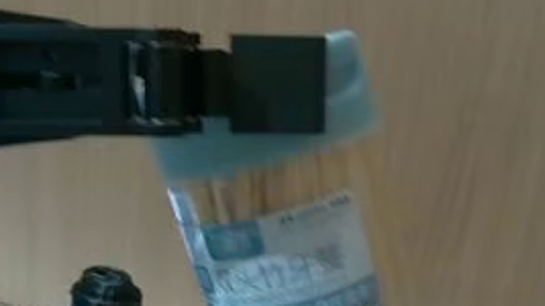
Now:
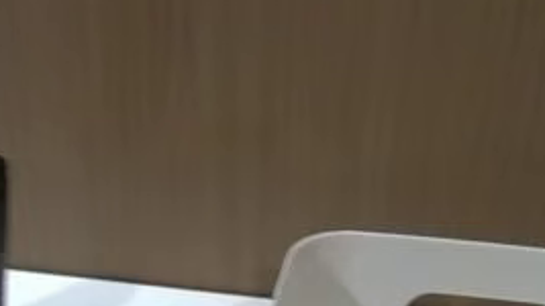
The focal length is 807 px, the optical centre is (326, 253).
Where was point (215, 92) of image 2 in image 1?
[473, 279]
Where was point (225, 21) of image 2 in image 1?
[494, 226]
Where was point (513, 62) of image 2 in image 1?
out of view
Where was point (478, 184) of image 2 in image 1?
out of view
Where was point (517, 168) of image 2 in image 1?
out of view
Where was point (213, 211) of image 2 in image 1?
out of view
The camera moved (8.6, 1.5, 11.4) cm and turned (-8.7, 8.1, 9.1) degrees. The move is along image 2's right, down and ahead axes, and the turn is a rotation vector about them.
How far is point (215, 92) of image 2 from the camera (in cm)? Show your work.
In image 1: (473, 279)
Lens distortion: small
With the camera's turn undone = (473, 279) rotated by (8.7, -8.1, -9.1) degrees = (351, 142)
Parallax in x = 351 - 215 = 136 px
Pixels from centre = 351 - 326 = 25 px
Depth = (focal length * move right - pixels from centre * move ahead) / parallax = (807 * 8.6 - 25 * 11.4) / 136 = (6940.2 - 285) / 136 = 6655.2 / 136 = 48.9 cm
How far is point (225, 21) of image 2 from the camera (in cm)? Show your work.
In image 1: (494, 226)
Lens distortion: small
With the camera's turn undone = (494, 226) rotated by (8.7, -8.1, -9.1) degrees = (364, 86)
Parallax in x = 364 - 225 = 139 px
Pixels from centre = 364 - 326 = 38 px
Depth = (focal length * move right - pixels from centre * move ahead) / parallax = (807 * 8.6 - 38 * 11.4) / 139 = (6940.2 - 433.2) / 139 = 6507 / 139 = 46.8 cm
